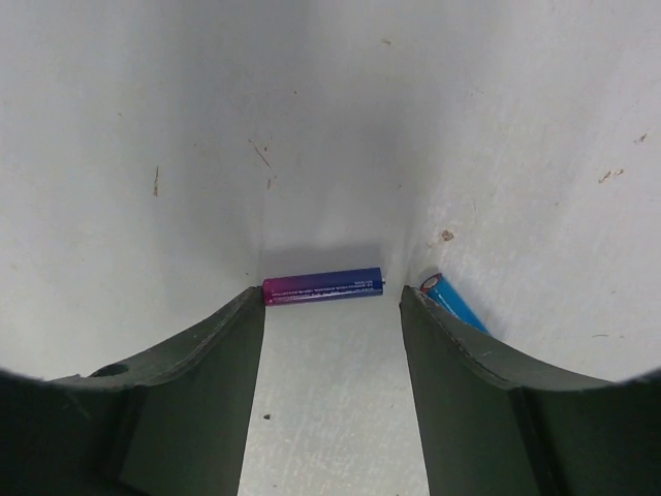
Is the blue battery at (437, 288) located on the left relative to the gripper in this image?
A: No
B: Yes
A
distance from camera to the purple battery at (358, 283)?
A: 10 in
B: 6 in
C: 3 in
B
